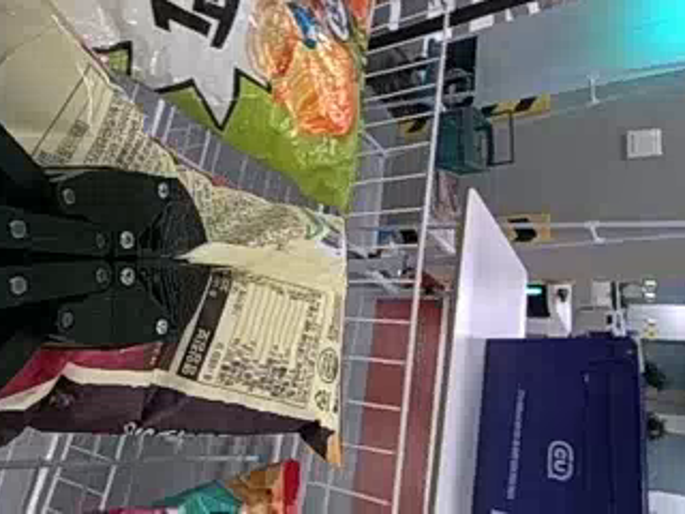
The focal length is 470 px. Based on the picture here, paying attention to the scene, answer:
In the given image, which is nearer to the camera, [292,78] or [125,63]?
[125,63]

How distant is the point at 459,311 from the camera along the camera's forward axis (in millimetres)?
1026

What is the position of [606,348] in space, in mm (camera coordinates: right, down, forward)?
(553, 191, 943)

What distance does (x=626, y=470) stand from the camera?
84.4 cm

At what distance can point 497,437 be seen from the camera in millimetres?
1017

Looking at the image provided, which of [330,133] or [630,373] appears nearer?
[330,133]

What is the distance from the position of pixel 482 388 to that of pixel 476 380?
37 millimetres

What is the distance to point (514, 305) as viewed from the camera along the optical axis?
1360mm

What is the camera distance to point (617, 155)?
1891 millimetres

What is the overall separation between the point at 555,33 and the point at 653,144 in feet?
2.23

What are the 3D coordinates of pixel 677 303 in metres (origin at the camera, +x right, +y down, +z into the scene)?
(6.024, 0.830, 8.019)

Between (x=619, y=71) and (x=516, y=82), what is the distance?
44.8cm

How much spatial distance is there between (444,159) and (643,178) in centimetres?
83.6

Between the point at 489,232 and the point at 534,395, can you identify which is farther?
the point at 489,232

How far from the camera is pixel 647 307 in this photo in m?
8.32

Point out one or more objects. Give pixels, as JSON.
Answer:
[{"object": "pale green snack bag", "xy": [266, 330]}]

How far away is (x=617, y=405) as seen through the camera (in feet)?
2.93

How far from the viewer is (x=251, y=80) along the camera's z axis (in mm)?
266
